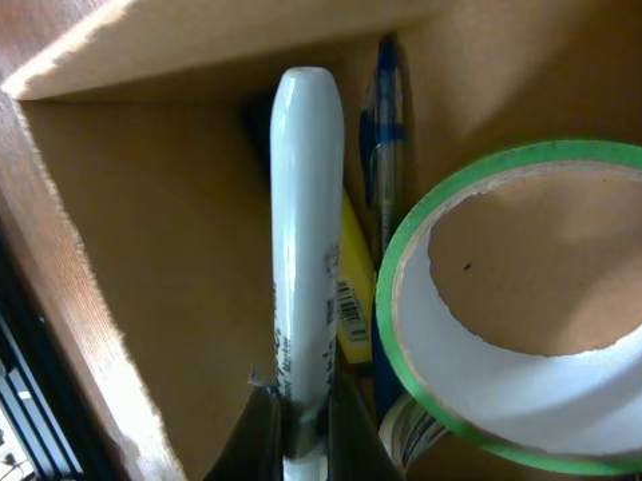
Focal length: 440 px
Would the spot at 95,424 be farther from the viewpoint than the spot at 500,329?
Yes.
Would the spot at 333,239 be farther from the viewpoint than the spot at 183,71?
No.
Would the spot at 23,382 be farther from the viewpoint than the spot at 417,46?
Yes.
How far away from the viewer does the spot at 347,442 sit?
Approximately 6.5 centimeters.
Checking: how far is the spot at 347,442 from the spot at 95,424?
Approximately 29.0 centimeters.
